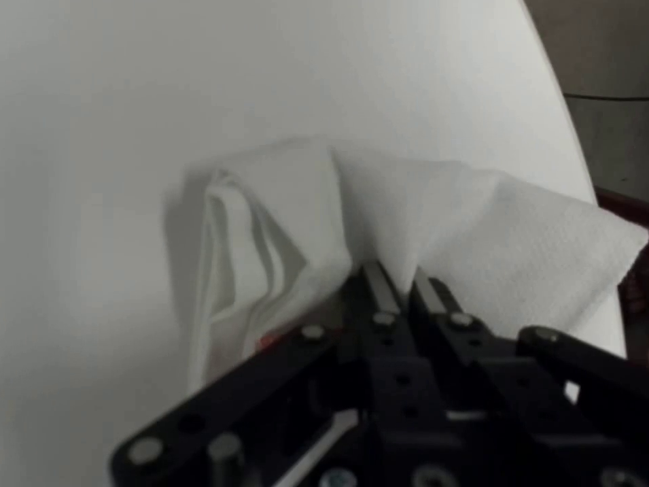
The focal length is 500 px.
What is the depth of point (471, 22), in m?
0.161
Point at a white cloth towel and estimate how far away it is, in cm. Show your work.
Location: (321, 205)
Edges: (199, 271), (599, 208)
Apparent size = √((599 - 199)² + (271 - 208)²) = 405 px
True size ≈ 13.2 cm
Distance from the camera = focal length × true size / apparent size = 500 × 13.2 / 405 = 16.3 cm
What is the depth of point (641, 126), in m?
1.061
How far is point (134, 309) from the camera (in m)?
0.161
